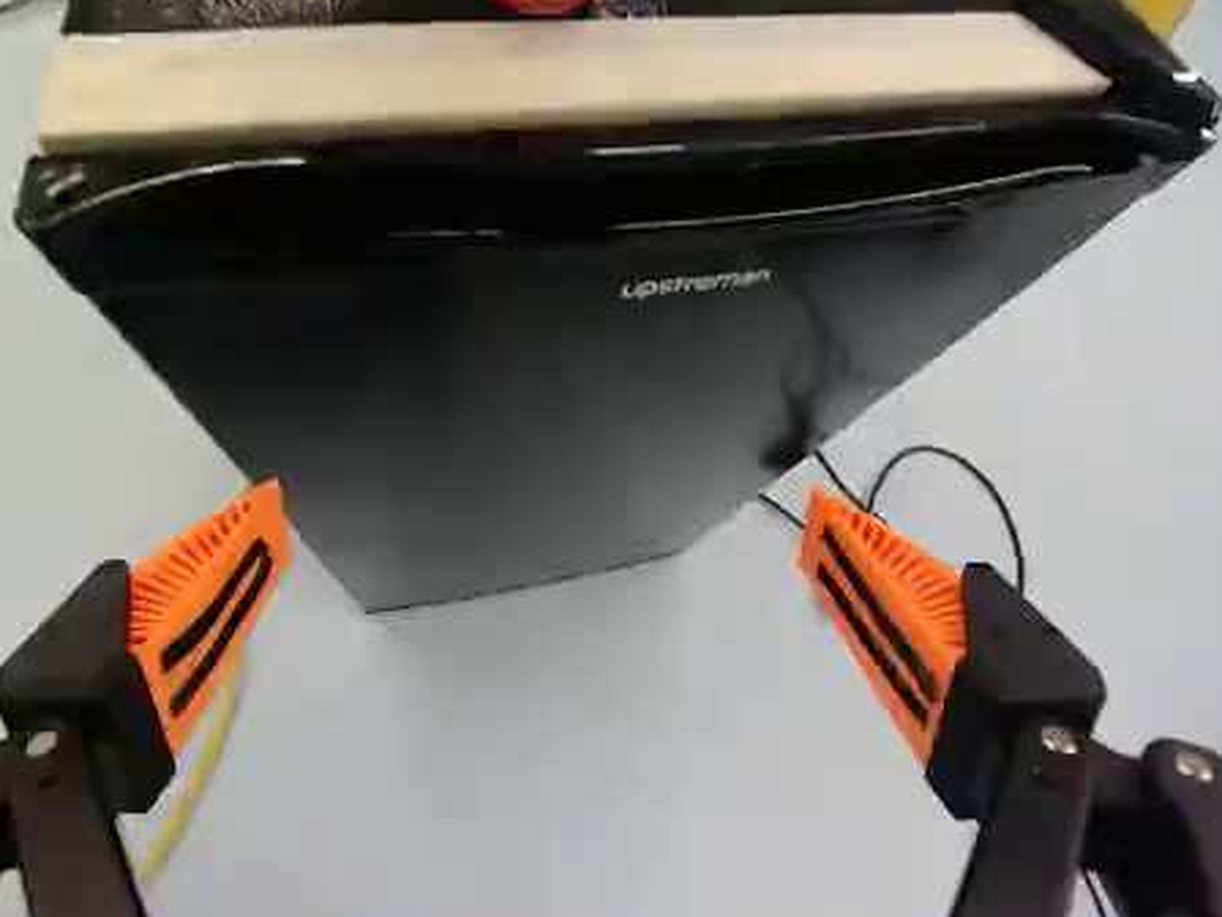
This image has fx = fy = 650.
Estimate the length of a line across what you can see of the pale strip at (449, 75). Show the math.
Physical span ≈ 42.4 cm
Opposite edges: (45, 94), (1061, 47)
Span in the image = √((1061 − 45)² + (94 − 47)²) = 1017 px
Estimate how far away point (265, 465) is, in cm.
38.5
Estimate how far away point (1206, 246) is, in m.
1.476
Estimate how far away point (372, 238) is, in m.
0.240
